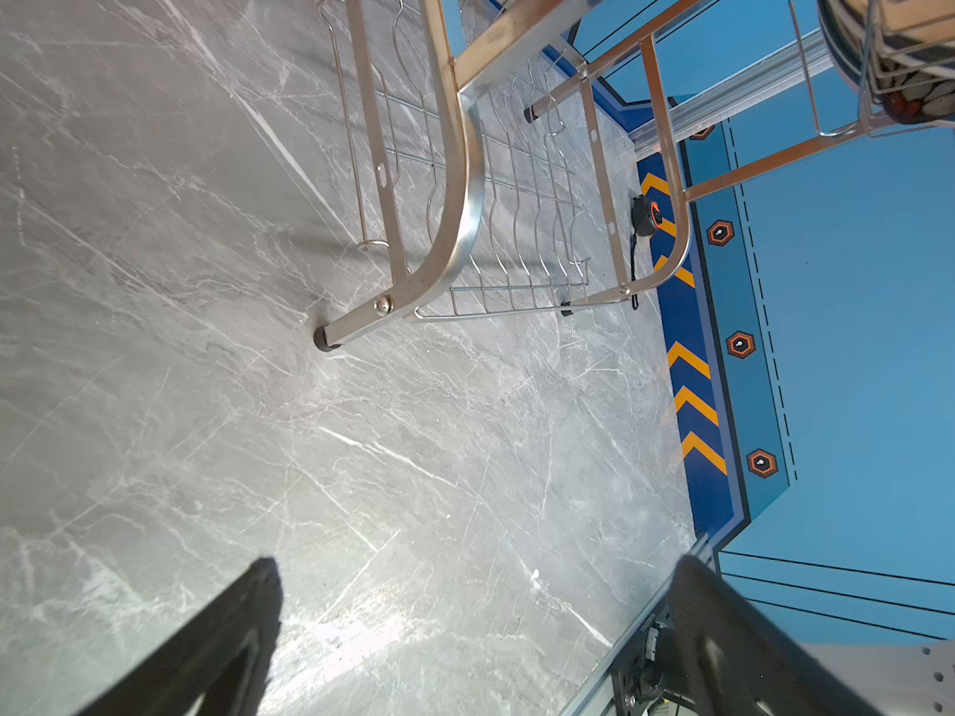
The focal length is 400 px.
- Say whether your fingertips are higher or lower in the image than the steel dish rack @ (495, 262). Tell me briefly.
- In the image, the fingertips appear lower than the steel dish rack @ (495, 262).
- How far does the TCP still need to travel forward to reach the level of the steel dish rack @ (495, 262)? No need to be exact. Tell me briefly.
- About 34 cm along the axis.
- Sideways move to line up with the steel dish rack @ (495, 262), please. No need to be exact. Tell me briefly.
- Estimate: 2 cm right.
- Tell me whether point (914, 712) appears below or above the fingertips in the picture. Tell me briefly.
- In the picture, point (914, 712) is below the fingertips.
